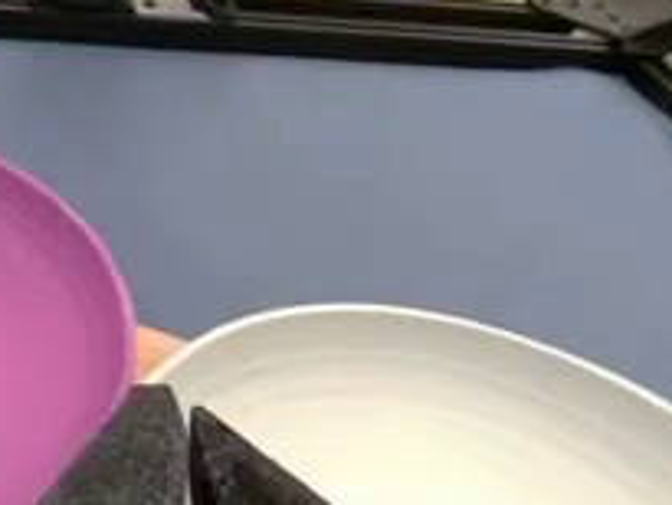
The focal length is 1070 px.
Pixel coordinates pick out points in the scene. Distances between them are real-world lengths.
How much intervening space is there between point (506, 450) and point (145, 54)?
0.384 metres

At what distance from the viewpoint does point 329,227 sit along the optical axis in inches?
20.43

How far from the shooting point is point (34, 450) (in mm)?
258

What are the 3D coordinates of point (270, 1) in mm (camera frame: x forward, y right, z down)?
(704, -44, -163)

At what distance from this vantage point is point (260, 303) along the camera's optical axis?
1.507 ft

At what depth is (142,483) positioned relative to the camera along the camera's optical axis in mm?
81

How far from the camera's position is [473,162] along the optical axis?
0.606 metres

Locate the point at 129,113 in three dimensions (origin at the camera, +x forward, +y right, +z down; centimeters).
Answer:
(56.3, -11.0, -7.5)

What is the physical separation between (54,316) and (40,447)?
0.050m

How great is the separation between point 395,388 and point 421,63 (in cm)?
41.2

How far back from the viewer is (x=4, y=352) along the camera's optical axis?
287mm

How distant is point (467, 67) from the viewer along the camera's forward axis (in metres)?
0.704

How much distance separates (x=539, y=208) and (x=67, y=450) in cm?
37.0

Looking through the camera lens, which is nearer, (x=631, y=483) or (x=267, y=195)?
(x=631, y=483)

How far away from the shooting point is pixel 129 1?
0.640 metres

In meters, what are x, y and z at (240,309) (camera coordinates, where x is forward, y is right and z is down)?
(0.454, -0.041, 0.024)

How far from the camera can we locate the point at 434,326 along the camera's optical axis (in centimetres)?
32.0

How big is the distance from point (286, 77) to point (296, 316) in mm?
363

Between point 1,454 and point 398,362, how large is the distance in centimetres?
11.6
